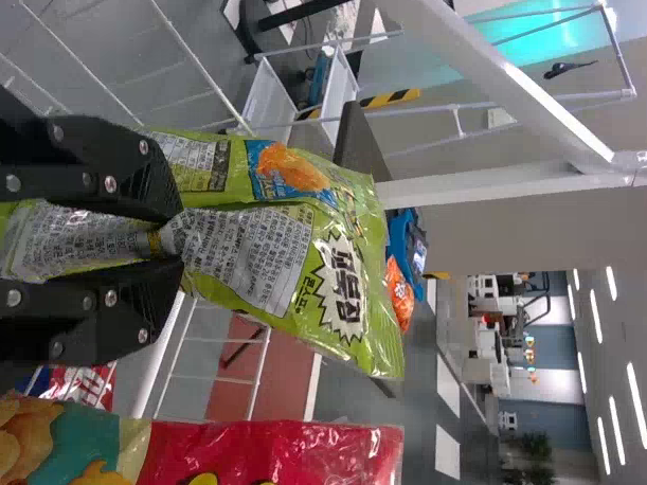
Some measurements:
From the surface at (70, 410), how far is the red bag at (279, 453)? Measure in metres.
The distance is about 0.105 metres.
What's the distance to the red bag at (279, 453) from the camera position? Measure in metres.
I'd say 0.187 metres.
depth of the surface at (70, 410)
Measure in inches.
I'd say 7.9 inches.
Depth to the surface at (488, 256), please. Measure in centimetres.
Roughly 212.4 centimetres.
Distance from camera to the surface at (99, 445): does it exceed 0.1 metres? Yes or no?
yes
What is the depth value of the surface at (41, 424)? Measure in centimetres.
Looks like 18.9 centimetres.
